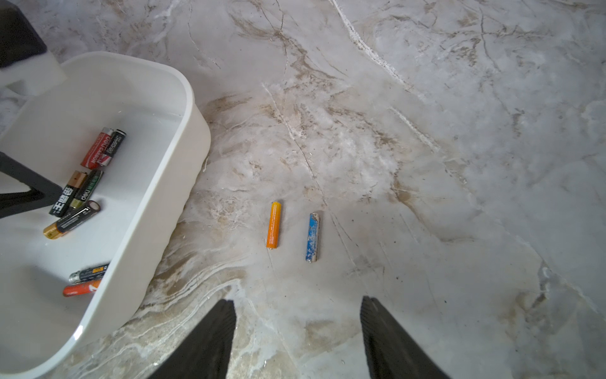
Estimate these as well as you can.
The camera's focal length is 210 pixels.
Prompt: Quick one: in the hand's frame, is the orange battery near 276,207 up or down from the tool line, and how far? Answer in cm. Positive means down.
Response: 2.3

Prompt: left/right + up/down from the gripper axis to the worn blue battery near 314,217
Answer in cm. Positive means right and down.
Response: 1.4, 2.9

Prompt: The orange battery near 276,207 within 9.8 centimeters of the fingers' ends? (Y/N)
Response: N

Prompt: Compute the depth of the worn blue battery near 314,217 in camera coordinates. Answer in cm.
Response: 20.8

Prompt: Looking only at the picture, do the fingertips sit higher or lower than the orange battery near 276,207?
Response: lower

